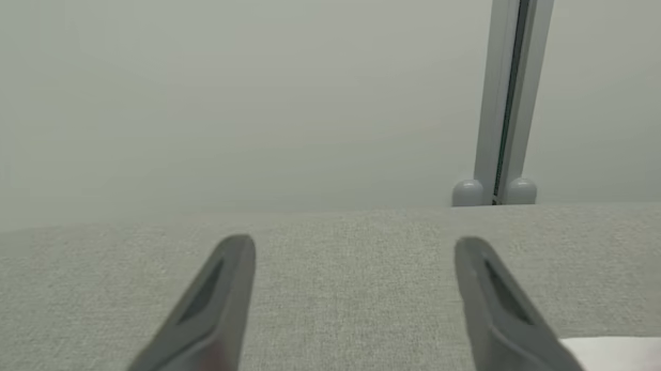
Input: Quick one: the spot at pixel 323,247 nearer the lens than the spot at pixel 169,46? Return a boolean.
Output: True
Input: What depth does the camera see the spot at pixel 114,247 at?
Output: 38.6 cm
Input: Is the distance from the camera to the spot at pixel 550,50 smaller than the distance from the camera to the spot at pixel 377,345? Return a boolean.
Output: False
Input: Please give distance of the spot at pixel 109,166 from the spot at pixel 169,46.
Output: 18.6 cm
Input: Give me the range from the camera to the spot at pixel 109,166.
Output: 69.7 cm
